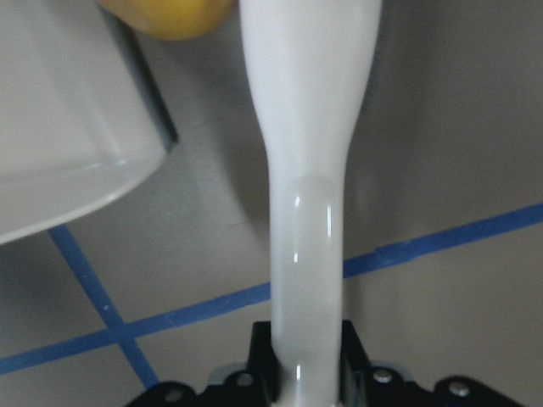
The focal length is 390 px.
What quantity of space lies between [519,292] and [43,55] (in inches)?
9.40

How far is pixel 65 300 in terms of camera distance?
19.9 centimetres

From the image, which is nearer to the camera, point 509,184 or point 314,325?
point 314,325

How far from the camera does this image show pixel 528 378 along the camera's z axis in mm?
213

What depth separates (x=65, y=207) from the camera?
6.99 inches

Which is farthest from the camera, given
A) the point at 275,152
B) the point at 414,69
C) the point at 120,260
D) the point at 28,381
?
the point at 28,381

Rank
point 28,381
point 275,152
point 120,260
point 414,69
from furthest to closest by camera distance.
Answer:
point 28,381 > point 120,260 > point 414,69 > point 275,152

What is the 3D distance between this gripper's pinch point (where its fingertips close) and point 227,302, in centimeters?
5.2

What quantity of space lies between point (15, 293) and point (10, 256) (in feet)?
0.07

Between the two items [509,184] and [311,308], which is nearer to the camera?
[311,308]

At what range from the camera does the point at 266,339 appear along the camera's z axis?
0.14m

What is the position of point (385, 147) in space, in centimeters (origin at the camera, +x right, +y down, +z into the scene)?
(4.6, -2.3, 16.7)

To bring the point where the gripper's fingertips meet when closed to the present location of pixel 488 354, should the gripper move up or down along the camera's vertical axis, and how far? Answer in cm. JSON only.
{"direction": "down", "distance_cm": 2.1}

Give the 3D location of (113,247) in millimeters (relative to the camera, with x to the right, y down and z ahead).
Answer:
(-78, 22, 186)

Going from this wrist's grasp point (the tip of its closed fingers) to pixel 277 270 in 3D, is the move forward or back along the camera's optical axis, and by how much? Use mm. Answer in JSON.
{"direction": "back", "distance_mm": 33}

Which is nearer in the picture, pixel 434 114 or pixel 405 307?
pixel 434 114

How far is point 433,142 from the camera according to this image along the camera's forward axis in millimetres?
166

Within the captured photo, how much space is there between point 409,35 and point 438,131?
0.04 meters

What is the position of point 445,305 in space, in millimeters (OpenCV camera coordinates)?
(84, 53, 196)

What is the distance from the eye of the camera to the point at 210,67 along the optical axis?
0.15 meters

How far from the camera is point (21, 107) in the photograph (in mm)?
161

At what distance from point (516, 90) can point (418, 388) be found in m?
0.12

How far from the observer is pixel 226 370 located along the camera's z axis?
0.20 metres

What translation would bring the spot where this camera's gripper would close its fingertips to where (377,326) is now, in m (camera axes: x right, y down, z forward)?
(0.041, 0.004, 0.042)

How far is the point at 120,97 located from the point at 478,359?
0.719ft

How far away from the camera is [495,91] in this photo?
158 millimetres

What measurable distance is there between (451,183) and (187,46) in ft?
0.41
